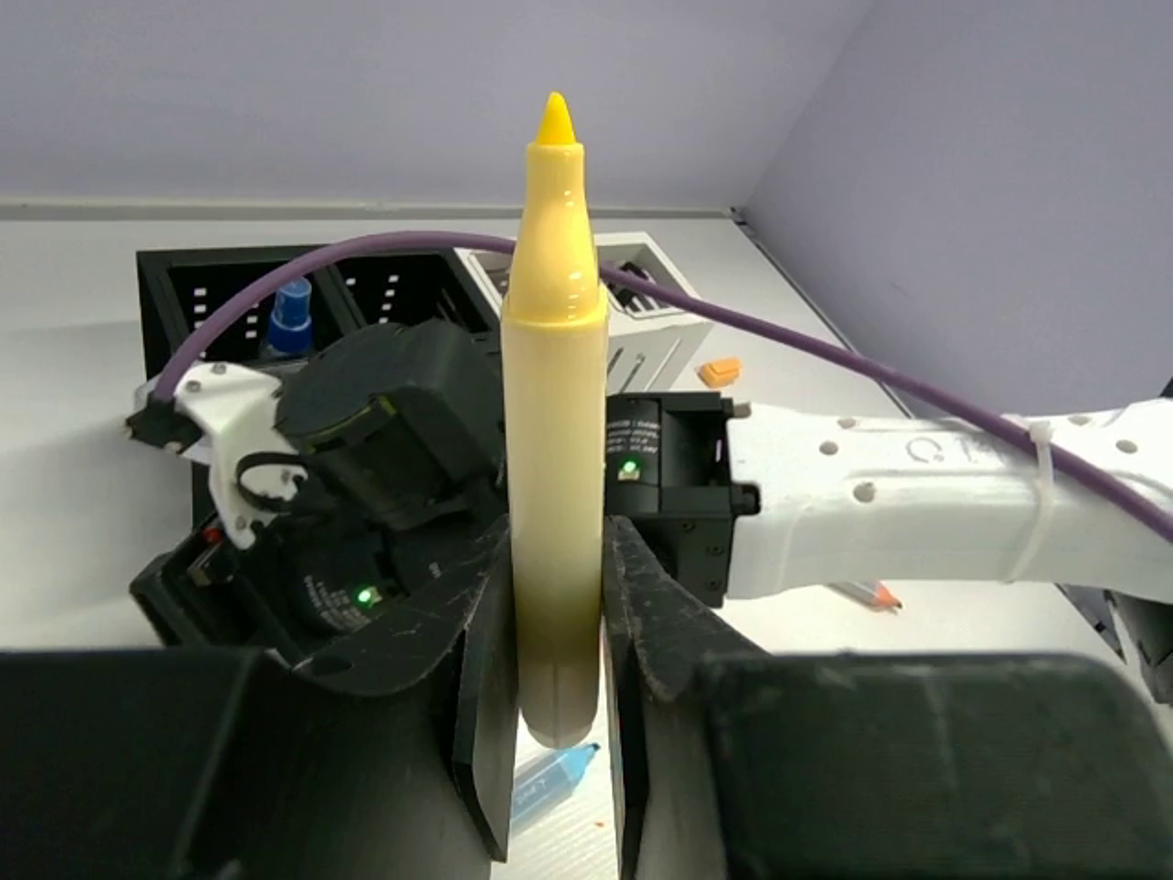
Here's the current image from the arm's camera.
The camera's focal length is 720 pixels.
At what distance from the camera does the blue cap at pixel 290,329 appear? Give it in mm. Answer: That's 387 mm.
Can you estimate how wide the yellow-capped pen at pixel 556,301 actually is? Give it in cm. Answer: 1.4 cm, roughly.
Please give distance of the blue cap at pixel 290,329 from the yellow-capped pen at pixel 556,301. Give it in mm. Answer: Roughly 340 mm.
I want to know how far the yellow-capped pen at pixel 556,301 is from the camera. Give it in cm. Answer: Looks like 9.0 cm.
